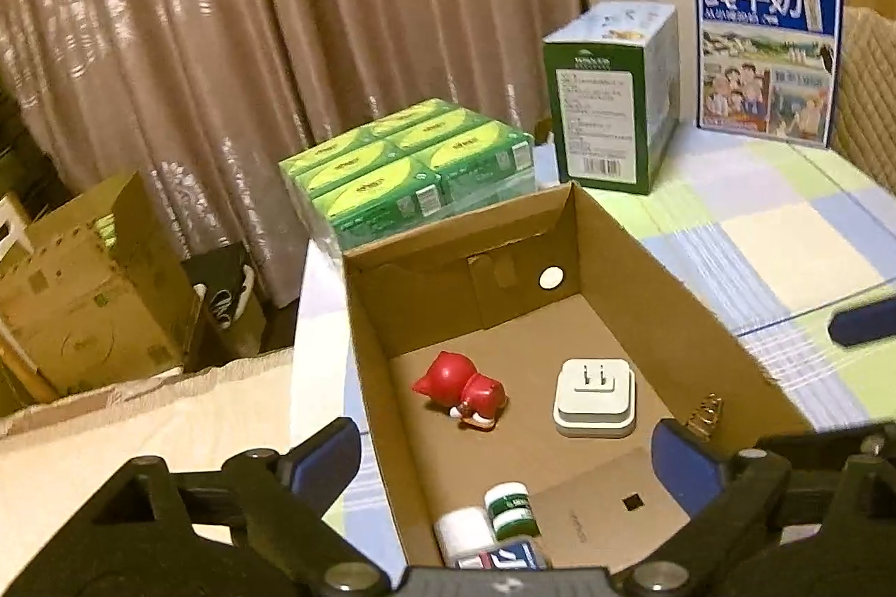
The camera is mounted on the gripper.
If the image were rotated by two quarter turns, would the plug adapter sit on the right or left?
left
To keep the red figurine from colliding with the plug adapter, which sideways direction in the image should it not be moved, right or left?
right
